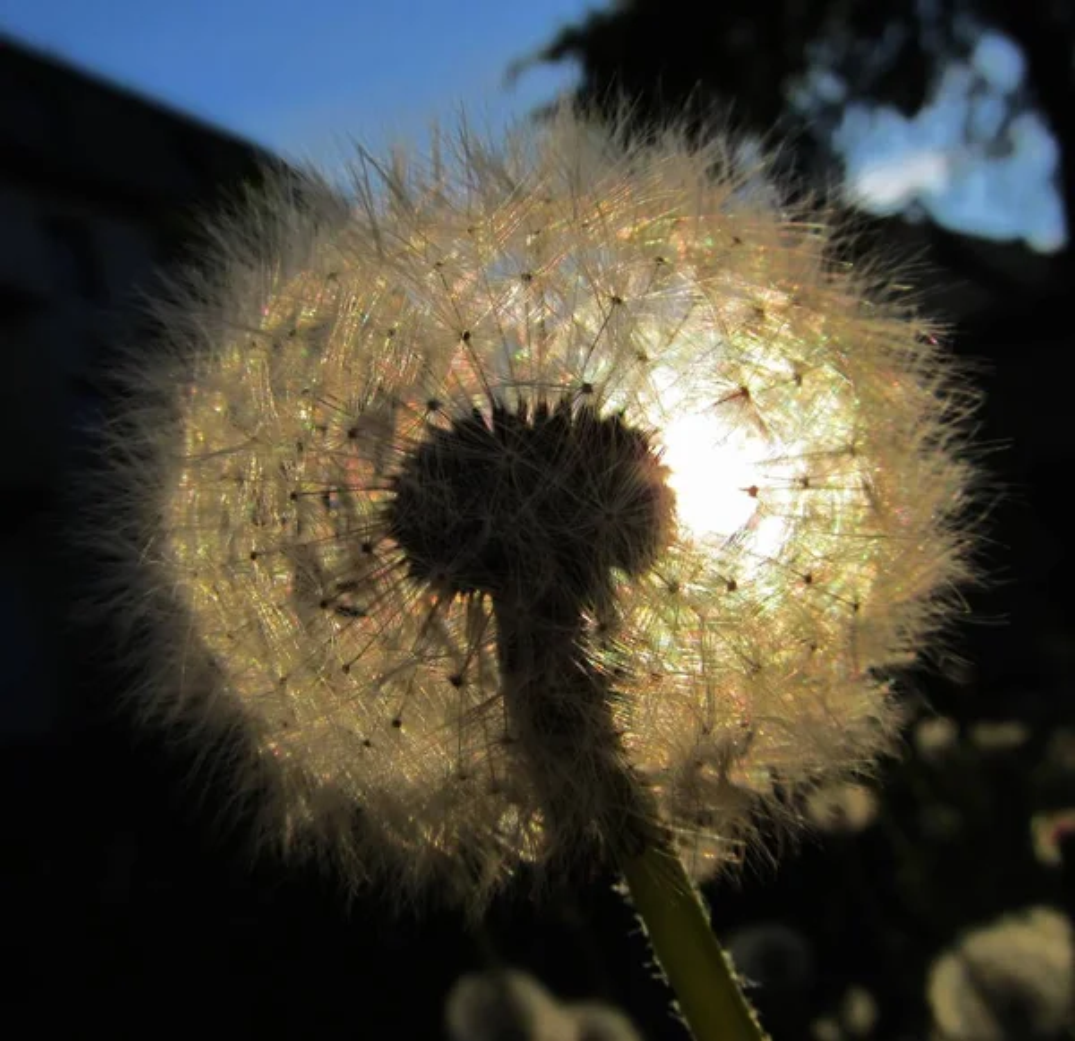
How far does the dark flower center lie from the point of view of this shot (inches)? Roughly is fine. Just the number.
4
